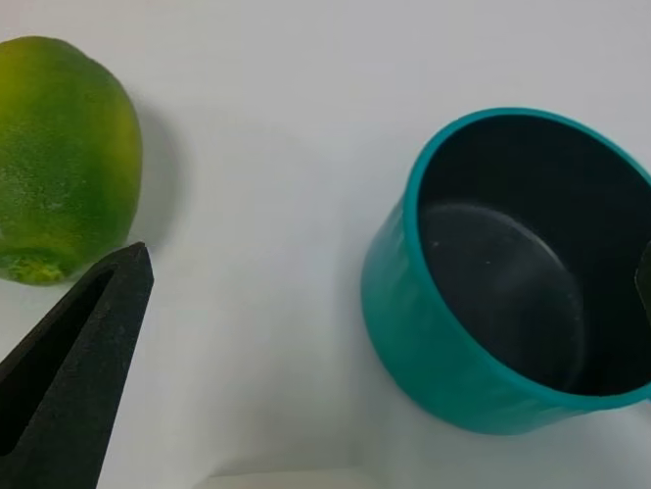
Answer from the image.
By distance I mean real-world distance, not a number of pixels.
pixel 504,233 to pixel 279,390 straight line	5.1 in
line length pixel 186,10 to pixel 90,24	1.7 in
depth to pixel 519,54	14.0 in
camera-to-pixel 9,407 distance	3.2 in
deeper object, pixel 507,20 vs pixel 504,233	pixel 507,20
more distant of pixel 279,390 / pixel 186,10	pixel 186,10
pixel 90,24 depth from viewpoint	11.3 in
pixel 507,20 ↔ pixel 519,54 distance	1.0 in
